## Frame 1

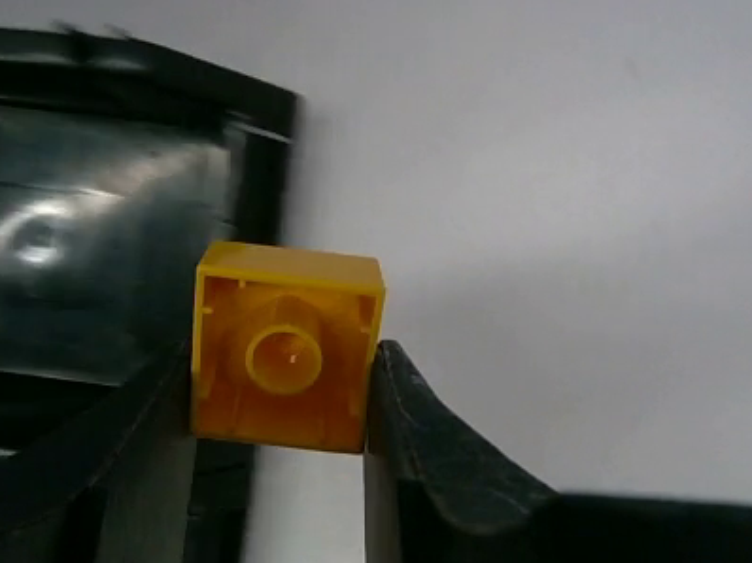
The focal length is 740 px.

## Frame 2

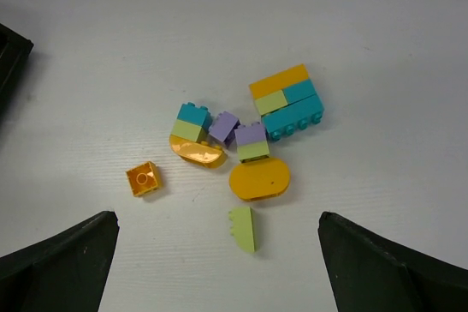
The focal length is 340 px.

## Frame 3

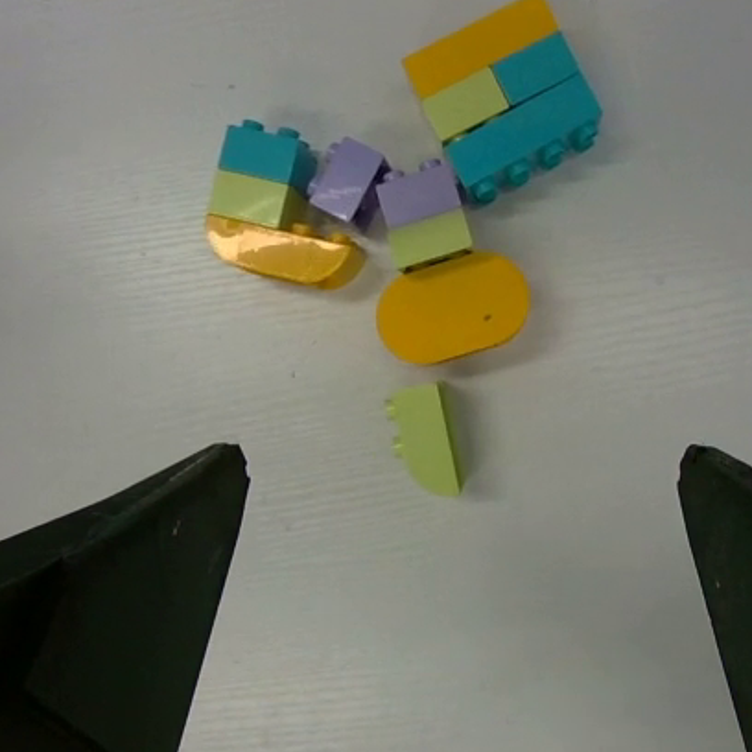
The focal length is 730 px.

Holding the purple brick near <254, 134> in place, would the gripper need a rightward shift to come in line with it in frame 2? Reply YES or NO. YES
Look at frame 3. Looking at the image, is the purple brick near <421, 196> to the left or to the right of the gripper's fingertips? Left
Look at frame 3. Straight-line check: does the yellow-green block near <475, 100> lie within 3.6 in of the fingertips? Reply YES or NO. NO
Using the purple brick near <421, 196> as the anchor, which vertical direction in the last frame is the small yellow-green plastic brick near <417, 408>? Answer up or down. Down
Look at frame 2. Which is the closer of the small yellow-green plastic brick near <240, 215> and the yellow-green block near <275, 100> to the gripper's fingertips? The small yellow-green plastic brick
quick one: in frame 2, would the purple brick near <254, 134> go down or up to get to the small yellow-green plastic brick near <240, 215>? Down
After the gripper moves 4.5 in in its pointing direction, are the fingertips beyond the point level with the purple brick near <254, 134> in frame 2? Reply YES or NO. NO
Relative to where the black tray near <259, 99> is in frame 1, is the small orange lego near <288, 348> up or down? Down
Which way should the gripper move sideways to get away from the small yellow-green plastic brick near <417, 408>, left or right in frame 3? Right
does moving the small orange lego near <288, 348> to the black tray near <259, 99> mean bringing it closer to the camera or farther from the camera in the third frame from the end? Farther
